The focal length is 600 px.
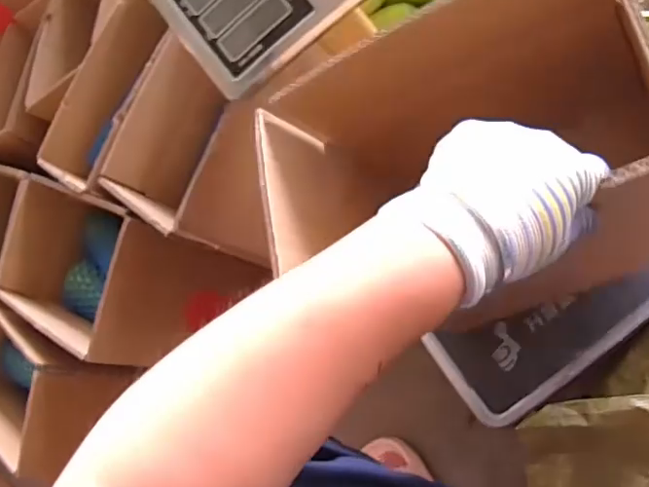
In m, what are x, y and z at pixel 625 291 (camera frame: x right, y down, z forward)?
(0.295, 0.047, 0.536)

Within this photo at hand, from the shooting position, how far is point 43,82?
3.143ft

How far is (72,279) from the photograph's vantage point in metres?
0.838

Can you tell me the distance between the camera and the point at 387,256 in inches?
9.82

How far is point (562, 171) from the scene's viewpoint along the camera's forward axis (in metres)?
0.274

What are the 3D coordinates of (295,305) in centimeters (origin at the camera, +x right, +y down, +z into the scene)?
(-1.2, 2.5, 24.2)

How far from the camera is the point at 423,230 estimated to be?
0.255 metres

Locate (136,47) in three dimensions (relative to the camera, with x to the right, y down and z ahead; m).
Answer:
(-0.316, -0.303, 0.890)

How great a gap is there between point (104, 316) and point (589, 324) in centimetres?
51.5

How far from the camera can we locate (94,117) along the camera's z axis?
869mm

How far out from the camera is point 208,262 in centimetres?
68.1

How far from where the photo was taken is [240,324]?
0.240 metres

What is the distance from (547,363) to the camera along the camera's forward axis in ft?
1.832
